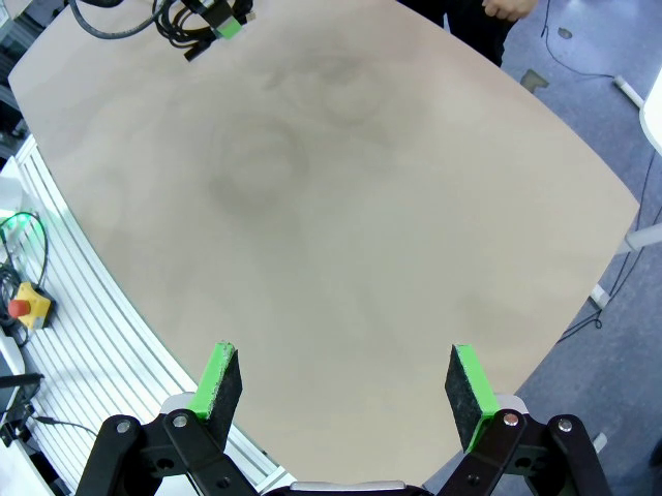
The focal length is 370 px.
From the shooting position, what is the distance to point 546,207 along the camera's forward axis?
428 mm

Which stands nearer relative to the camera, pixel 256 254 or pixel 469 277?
pixel 469 277

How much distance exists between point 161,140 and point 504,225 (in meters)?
0.490

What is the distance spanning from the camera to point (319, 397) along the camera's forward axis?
427mm

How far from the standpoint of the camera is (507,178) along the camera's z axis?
17.26 inches

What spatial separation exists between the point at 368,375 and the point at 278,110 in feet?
1.197

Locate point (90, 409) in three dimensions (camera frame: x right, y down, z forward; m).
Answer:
(-0.497, 0.314, 0.611)

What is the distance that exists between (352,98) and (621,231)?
42.0 centimetres

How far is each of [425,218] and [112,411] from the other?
669 millimetres

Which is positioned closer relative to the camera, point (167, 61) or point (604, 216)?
point (604, 216)

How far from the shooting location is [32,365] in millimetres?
642

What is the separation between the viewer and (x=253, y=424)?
430 millimetres

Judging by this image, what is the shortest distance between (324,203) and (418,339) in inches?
7.87

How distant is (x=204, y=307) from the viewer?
18.01 inches

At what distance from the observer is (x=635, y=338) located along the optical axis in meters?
1.165

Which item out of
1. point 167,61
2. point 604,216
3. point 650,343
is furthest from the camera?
point 650,343

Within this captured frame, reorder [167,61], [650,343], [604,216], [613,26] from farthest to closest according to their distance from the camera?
1. [613,26]
2. [650,343]
3. [167,61]
4. [604,216]

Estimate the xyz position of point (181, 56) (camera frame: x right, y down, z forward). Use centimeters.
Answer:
(-24.9, -33.0, 52.0)

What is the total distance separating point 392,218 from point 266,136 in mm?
200

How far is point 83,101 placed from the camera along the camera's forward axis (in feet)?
1.761

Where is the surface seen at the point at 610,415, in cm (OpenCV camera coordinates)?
(114.4, 65.6, 113.7)

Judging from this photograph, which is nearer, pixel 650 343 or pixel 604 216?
pixel 604 216

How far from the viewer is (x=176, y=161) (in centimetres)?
49.1
